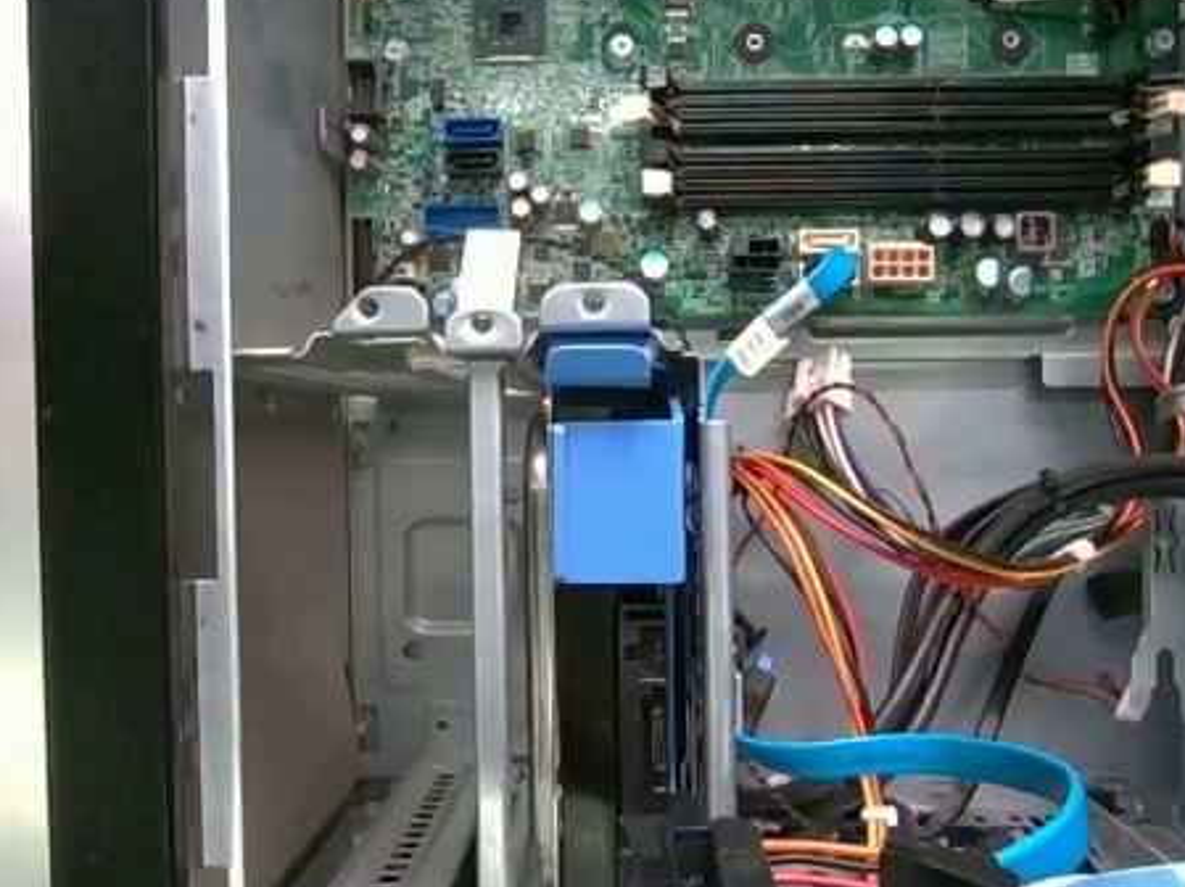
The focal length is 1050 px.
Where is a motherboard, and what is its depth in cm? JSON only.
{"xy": [708, 51], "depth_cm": 30.7}
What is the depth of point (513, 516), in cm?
17.6
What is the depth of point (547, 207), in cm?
30.6
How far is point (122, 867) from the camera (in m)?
0.15
